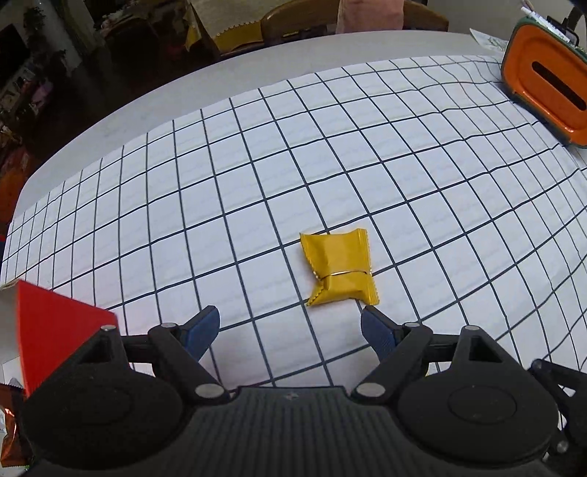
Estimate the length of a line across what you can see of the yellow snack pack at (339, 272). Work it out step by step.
Actual span ≈ 4.6 cm
Edge pixels: (335, 233), (342, 299)
Apparent span = sqrt((342 - 335)^2 + (299 - 233)^2) = 66 px
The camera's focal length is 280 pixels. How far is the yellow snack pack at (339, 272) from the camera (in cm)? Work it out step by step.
Distance from the camera = focal length * actual span / apparent span = 280 * 4.6 / 66 = 19.5 cm
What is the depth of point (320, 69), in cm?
31.0
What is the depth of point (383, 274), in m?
0.20
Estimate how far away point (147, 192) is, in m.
0.26
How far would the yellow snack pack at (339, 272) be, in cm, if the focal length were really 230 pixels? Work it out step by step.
Distance from the camera = focal length * actual span / apparent span = 230 * 4.6 / 66 = 16.0 cm
